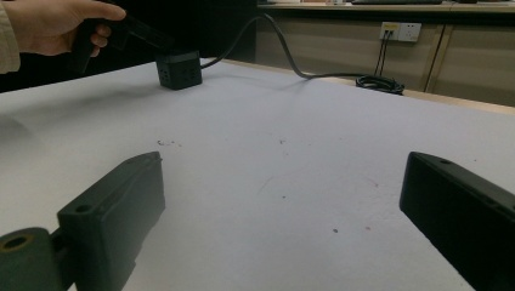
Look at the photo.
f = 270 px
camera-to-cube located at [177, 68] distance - 42.8 cm.
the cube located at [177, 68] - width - 7.1 cm.
